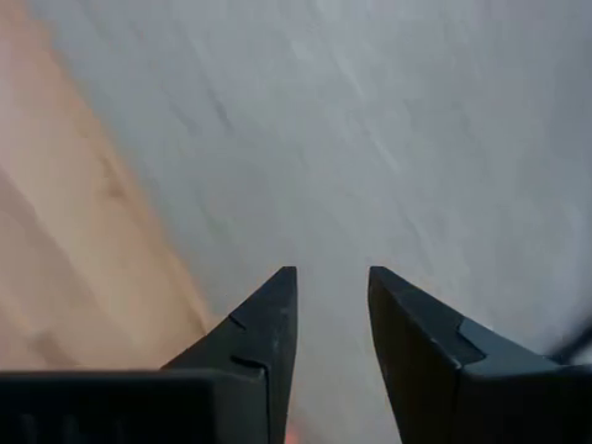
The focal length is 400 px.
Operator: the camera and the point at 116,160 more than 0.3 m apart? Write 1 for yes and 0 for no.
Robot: 0
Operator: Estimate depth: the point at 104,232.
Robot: approx. 0.233 m
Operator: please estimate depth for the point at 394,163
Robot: approx. 0.268 m
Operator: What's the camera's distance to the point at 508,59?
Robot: approx. 0.276 m
